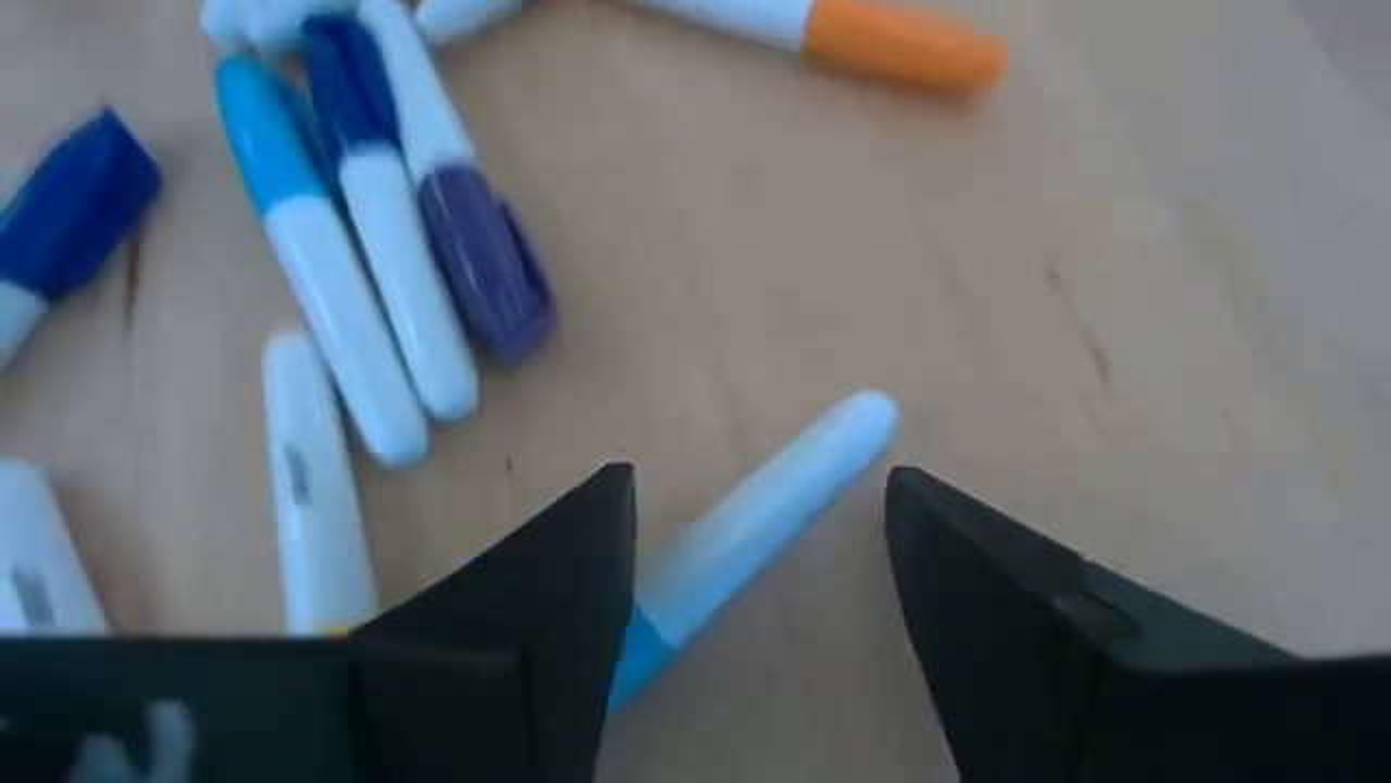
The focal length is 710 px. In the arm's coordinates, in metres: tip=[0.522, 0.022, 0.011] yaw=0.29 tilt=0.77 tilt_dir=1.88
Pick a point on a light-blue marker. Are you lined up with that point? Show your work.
Light-blue marker: at (740, 533)
Spot straight below the gripper: (761, 510)
Error right in the picture ≈ -0.004 m
Error up in the picture ≈ -0.005 m
Picture right, in the arm's axes = (cos(yaw), sin(yaw)) = (cos(0.29), sin(0.29)) = (0.958, 0.286)
Picture up, in the arm's axes = (-sin(yaw), cos(yaw)) = (-0.286, 0.958)
Move = error right × picture right + error up × picture up = -0.004 × (0.958, 0.286) + (-0.005) × (-0.286, 0.958) = (-0.002, -0.006) m
New position = tip + move = (0.522, 0.022) + (-0.002, -0.006) = (0.520, 0.016) m
Distance to move = √((-0.002)² + (-0.006)²) = 0.006 m
Lined up (within 0.02 m)? 0.006 < 0.02, so yes
